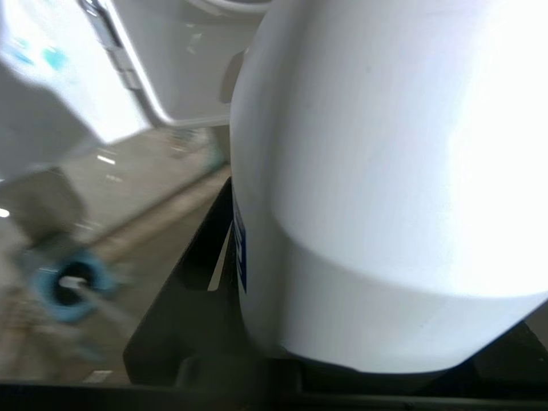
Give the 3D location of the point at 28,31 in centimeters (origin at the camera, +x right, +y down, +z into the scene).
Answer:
(-22.1, -15.8, 34.0)

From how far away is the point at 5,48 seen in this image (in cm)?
33.1

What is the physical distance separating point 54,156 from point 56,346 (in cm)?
59.7

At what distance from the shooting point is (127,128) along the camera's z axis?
1.316ft

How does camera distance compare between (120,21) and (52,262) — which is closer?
(120,21)

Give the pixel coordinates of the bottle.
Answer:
(415, 170)

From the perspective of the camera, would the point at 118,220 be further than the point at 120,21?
Yes

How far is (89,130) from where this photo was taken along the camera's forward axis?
0.38 metres

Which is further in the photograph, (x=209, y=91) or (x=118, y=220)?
(x=118, y=220)

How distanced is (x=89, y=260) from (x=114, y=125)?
0.53 metres

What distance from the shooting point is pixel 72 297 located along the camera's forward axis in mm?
794

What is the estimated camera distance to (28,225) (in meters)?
0.74

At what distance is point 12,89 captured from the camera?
1.121ft

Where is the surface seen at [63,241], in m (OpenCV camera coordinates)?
(-0.441, 0.076, 0.787)

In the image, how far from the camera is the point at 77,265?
797mm

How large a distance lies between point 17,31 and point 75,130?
9.4 cm

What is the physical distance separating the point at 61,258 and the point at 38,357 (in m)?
0.20

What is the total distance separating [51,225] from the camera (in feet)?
2.52
